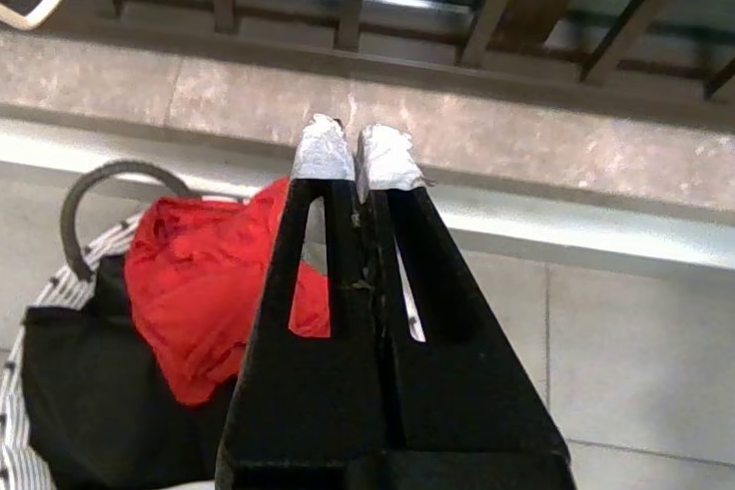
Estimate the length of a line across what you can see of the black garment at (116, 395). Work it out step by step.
Actual size ≈ 17.8 cm
Opposite edges: (57, 307), (176, 483)
Size in the image = √((176 − 57)² + (483 − 307)²) = 212 px
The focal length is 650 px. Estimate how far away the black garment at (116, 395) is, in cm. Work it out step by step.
Distance from the camera = focal length × actual size ÷ size in the image = 650 × 17.8 ÷ 212 = 54.6 cm
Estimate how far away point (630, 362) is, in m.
0.869
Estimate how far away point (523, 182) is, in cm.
68.6
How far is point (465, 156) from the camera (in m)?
0.694
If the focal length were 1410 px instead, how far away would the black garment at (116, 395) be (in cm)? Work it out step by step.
Distance from the camera = focal length × actual size ÷ size in the image = 1410 × 17.8 ÷ 212 = 118.4 cm
